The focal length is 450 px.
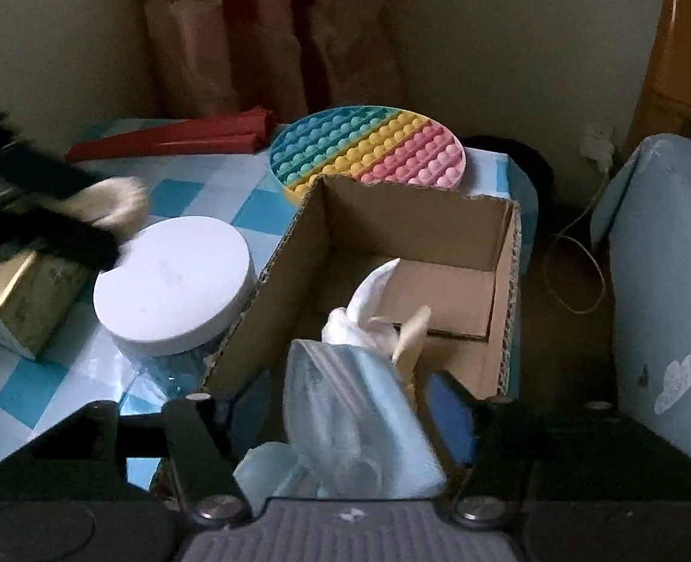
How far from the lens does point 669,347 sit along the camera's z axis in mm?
527

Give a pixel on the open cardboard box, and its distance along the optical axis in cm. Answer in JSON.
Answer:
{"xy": [507, 285], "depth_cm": 22.5}

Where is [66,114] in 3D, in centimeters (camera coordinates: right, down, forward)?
(-38.1, -22.5, 48.5)

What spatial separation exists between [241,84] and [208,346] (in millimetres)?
509

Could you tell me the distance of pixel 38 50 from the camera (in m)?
0.400

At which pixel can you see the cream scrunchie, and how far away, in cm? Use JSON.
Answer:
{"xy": [121, 202], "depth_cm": 15.0}

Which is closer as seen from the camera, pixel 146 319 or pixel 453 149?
pixel 146 319

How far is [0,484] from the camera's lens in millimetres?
51

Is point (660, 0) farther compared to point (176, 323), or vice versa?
point (660, 0)

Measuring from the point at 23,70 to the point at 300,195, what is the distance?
0.402 m

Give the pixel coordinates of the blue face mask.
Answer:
(353, 428)

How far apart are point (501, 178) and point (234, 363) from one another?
0.318 meters

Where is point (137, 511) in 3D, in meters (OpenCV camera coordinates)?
(-0.030, 0.034, 0.053)

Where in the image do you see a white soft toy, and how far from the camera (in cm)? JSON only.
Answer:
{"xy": [368, 309], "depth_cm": 24.3}

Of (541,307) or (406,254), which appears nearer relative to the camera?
(406,254)

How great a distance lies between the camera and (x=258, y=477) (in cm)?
17.1

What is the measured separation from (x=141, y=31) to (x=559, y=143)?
98.8cm

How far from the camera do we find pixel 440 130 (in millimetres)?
443

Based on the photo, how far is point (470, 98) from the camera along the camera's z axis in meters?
1.016

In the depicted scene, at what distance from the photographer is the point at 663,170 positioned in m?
0.644

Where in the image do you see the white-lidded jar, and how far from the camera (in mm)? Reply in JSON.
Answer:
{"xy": [171, 279], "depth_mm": 229}

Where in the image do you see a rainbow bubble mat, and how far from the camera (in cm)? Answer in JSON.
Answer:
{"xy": [368, 148], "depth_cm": 42.2}

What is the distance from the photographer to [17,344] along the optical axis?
0.255m
